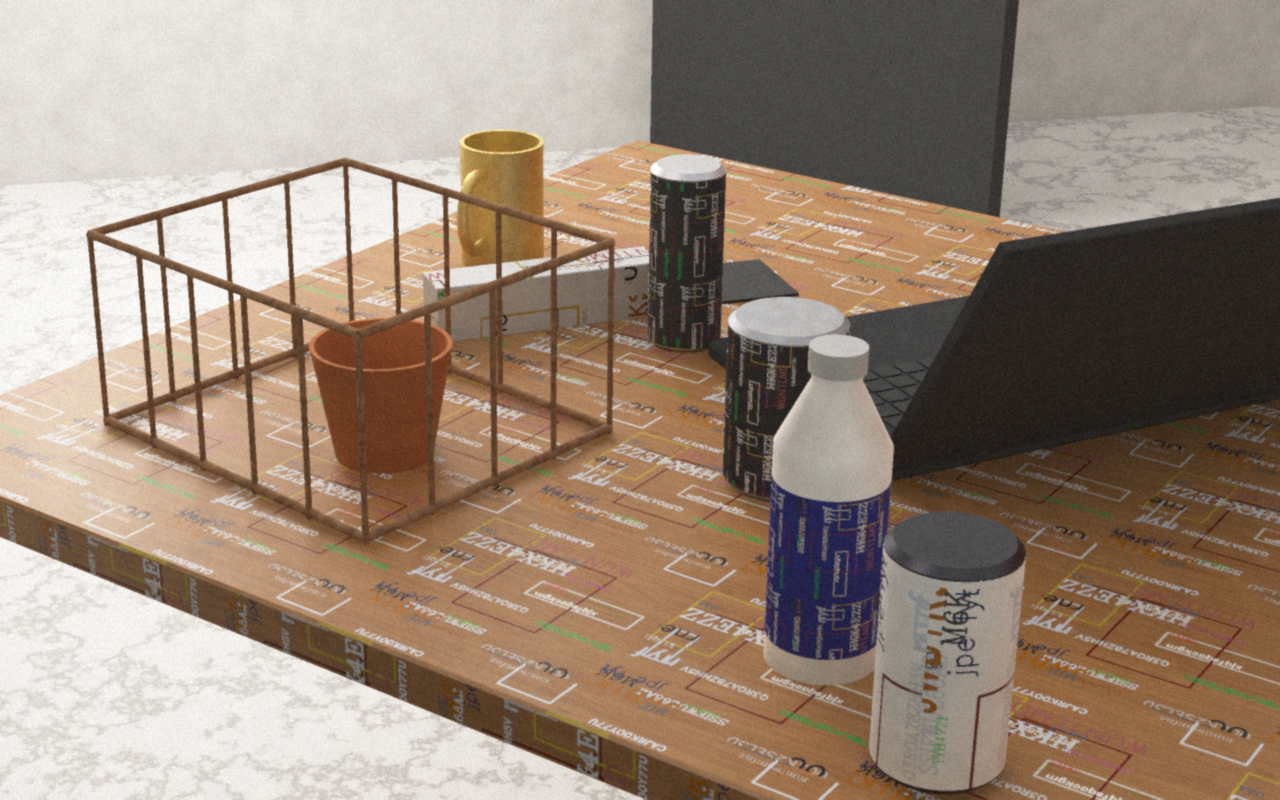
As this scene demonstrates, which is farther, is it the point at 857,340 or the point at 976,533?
the point at 857,340

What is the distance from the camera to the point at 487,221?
1642 mm

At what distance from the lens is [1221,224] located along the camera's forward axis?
1227 mm

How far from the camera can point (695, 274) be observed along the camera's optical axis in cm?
148.9

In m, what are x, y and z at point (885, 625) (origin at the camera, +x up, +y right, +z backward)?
(-0.106, 0.115, -0.996)

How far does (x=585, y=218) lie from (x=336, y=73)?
234.2 centimetres

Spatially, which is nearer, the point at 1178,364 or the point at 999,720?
the point at 999,720

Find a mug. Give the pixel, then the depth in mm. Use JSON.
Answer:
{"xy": [506, 182], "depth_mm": 1629}

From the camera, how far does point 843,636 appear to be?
109.1cm

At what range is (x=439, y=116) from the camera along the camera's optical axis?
4.109m

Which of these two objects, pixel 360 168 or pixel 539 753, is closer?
pixel 539 753

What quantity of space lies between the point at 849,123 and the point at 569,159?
59.7cm

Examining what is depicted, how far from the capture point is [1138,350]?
1.317 meters

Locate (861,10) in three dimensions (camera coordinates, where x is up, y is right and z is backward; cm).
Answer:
(69.3, 39.4, -376.8)

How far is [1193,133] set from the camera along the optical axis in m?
4.392

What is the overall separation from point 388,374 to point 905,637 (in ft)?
1.404

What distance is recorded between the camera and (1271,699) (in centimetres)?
109.6

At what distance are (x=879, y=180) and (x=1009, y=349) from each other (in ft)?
8.677

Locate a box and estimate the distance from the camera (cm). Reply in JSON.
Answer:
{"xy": [534, 294], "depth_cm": 153.8}
